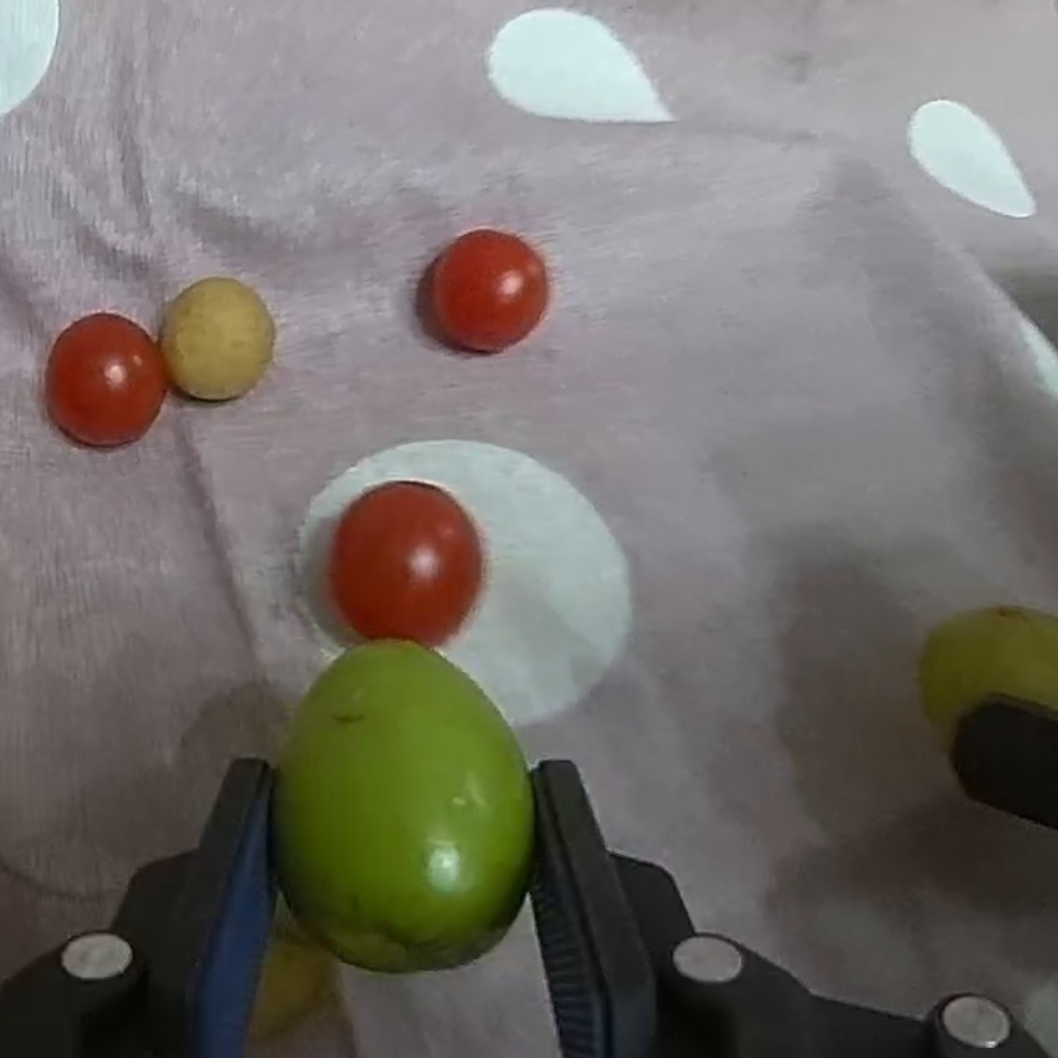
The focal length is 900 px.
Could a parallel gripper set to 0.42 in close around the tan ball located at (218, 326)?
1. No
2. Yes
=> 1. No
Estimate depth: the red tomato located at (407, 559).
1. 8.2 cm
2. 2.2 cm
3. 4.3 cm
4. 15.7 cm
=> 4. 15.7 cm
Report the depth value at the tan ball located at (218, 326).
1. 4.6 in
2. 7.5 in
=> 2. 7.5 in
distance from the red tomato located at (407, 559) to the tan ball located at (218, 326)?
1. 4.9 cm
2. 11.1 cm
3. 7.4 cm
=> 3. 7.4 cm
